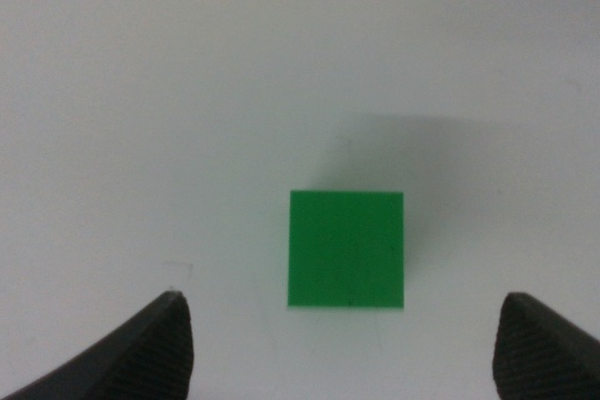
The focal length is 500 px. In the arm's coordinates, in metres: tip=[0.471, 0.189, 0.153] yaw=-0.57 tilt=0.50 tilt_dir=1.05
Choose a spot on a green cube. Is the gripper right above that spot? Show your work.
Green cube: at (346, 249)
Going straight down, the gripper lands at: (336, 305)
Error right in the picture ≈ 0.005 m
Error up in the picture ≈ 0.023 m
Picture right, in the arm's axes = (cos(yaw), sin(yaw)) = (cos(-0.57), sin(-0.57)) = (0.842, -0.540)
Picture up, in the arm's axes = (-sin(yaw), cos(yaw)) = (0.540, 0.842)
Move = error right * picture right + error up * picture up = 0.005 * (0.842, -0.540) + 0.023 * (0.540, 0.842) = (0.017, 0.017) m
New position = tip + move = (0.471, 0.189) + (0.017, 0.017) = (0.488, 0.206) m
Length of the move = sqrt(0.017^2 + 0.017^2) = 0.024 m
Lined up (within 0.02 m)? 0.024 >= 0.02, so no
